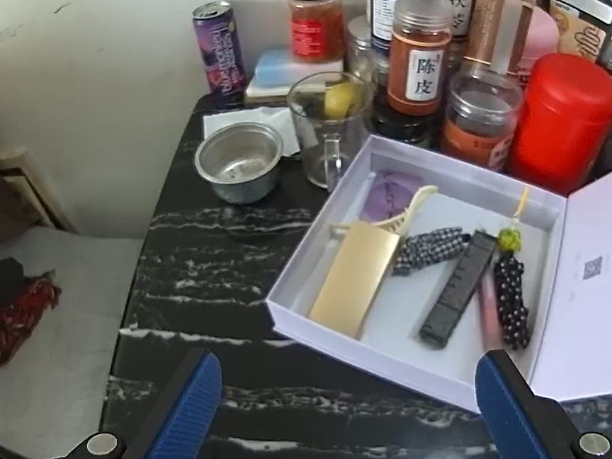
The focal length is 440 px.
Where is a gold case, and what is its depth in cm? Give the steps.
Location: (355, 282)
Edge pixels: (332, 329), (376, 225)
Size in the image = √((376 − 332)² + (329 − 225)²) = 113 px
Real size ≈ 9.6 cm
Distance from the camera = focal length × real size / size in the image = 440 × 9.6 / 113 = 37.4 cm
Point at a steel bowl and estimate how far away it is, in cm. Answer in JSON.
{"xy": [241, 161], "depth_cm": 51.1}
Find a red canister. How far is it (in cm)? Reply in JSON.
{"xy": [564, 122], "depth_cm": 38.7}
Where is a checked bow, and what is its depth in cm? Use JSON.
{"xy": [429, 250], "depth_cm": 41.1}
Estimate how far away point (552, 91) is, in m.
0.38
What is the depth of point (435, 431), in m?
0.33
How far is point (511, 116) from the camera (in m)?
0.41
